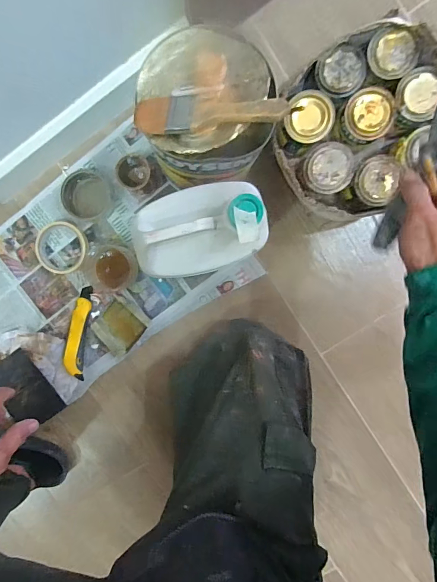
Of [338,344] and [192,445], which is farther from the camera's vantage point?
[338,344]

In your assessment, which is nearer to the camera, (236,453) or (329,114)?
(236,453)

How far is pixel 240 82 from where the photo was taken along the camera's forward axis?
17.14 inches

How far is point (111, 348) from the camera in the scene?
650 millimetres

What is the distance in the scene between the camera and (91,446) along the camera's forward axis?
675 millimetres

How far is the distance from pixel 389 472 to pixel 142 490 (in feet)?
1.52

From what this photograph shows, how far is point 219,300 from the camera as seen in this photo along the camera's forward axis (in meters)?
0.66

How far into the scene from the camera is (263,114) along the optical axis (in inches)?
15.66

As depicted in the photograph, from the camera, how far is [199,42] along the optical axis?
0.44m

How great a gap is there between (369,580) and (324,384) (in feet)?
1.31

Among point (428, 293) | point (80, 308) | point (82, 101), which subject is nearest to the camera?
point (428, 293)

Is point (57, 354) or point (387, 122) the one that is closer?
point (387, 122)

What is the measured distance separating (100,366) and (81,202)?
0.30 m

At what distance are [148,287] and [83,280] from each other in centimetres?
11.8

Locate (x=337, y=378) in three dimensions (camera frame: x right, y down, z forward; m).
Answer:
(0.219, 0.166, 0.698)

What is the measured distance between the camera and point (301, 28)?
2.206 feet

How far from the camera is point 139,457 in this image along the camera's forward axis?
68.0 centimetres

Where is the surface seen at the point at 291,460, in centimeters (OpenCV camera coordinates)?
(9.0, 21.3, 45.2)

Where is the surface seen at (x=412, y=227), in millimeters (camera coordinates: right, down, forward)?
(193, -62, 398)

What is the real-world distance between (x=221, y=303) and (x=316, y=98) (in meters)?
0.34

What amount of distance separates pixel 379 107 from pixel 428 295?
330mm

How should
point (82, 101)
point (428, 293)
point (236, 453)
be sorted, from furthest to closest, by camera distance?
point (82, 101)
point (236, 453)
point (428, 293)

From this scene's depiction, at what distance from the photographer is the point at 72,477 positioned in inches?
26.63
